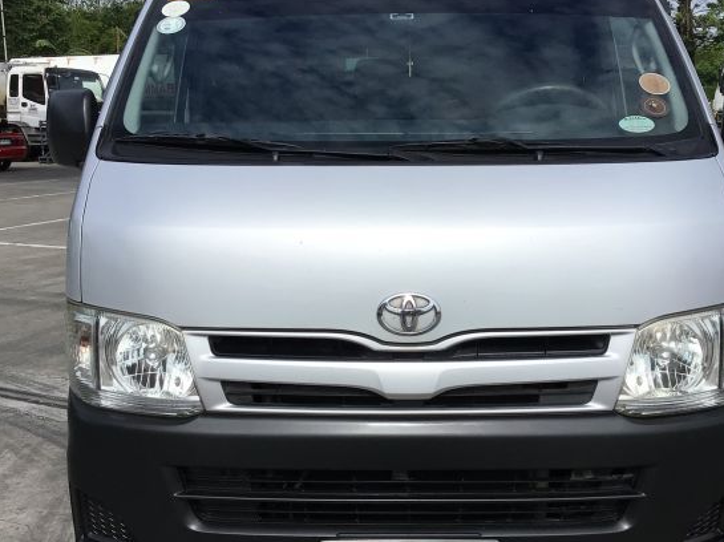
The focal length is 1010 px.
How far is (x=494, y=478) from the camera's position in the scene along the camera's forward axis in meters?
2.59

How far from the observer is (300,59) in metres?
3.36

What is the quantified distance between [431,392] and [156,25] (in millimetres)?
1737

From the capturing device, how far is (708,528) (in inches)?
107

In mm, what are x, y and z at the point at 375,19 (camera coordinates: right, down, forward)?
(46, -858, 3441)

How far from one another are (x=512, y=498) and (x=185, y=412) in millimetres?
875

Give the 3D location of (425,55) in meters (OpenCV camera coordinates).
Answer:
(0.21, -0.72, 3.36)

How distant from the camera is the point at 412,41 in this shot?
339 centimetres

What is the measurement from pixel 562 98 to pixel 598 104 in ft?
0.39

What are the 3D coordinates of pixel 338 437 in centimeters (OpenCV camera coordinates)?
(-6, 42, 254)

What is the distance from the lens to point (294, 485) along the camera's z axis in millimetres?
2621

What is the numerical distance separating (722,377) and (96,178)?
1848 mm

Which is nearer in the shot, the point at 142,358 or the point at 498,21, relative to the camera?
the point at 142,358

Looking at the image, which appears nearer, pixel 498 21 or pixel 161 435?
pixel 161 435

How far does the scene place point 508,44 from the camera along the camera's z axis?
11.1 ft

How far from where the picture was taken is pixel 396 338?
8.40 feet

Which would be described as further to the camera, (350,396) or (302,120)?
(302,120)

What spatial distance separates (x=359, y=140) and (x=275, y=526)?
3.86ft

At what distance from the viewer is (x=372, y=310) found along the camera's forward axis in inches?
101

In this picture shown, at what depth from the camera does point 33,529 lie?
13.8ft

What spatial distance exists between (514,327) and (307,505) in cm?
71
